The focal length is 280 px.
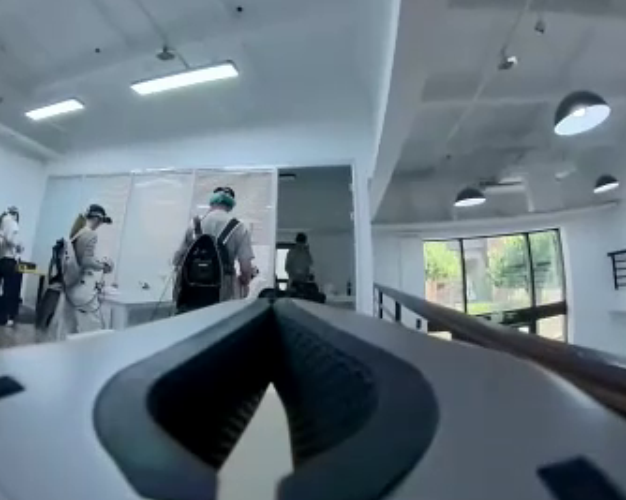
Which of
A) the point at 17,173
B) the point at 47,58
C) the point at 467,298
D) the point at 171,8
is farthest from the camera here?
the point at 467,298

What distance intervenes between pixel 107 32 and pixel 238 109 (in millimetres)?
1984

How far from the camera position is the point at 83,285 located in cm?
207.9

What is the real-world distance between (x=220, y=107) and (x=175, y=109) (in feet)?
2.425

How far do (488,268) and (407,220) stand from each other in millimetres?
2167

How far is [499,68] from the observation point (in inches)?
80.71

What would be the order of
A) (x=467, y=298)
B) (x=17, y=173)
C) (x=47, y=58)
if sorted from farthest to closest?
(x=467, y=298), (x=17, y=173), (x=47, y=58)

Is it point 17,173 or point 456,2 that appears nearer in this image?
point 456,2

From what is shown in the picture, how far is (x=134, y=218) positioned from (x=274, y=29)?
3039 mm

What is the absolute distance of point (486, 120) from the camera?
153.43 inches

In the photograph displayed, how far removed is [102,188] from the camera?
3.437m

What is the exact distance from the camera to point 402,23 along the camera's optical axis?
35.97 inches

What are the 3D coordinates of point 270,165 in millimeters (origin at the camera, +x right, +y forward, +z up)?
(-495, 3203, 987)

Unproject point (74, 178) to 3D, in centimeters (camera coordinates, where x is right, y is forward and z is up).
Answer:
(-383.8, 350.1, 90.4)

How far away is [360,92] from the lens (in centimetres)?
315.1

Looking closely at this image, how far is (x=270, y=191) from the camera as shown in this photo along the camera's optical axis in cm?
319.1

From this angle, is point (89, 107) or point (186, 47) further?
point (89, 107)

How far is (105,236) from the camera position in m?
3.371

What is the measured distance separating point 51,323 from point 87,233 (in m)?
0.843

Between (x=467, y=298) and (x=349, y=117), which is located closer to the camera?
(x=349, y=117)

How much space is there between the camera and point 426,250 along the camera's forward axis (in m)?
6.065

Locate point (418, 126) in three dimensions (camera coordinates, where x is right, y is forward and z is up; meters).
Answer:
(1.742, 4.083, 1.864)

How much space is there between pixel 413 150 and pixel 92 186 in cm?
554.2
